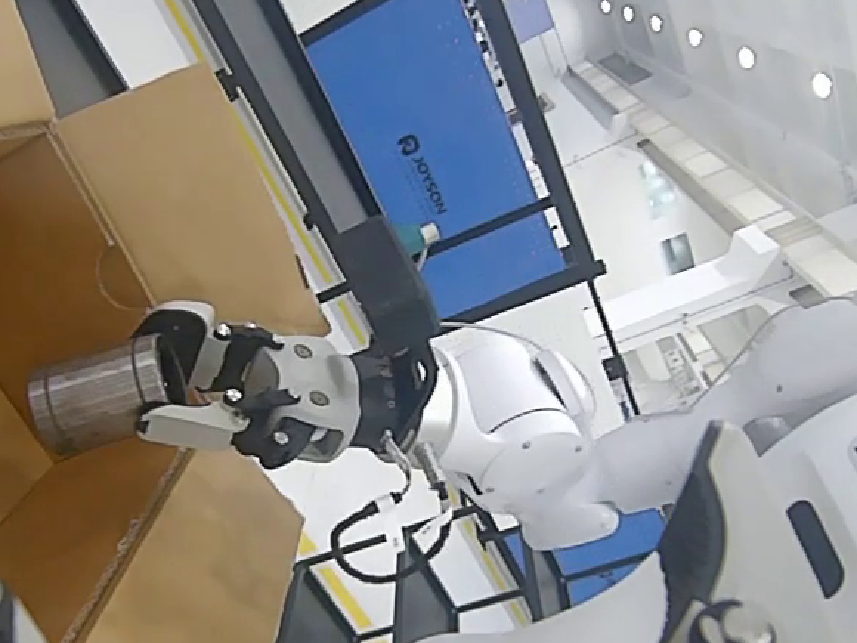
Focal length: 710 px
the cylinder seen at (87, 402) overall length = 7.3 centimetres
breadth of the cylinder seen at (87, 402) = 4.7 centimetres
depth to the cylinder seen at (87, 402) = 36.2 centimetres
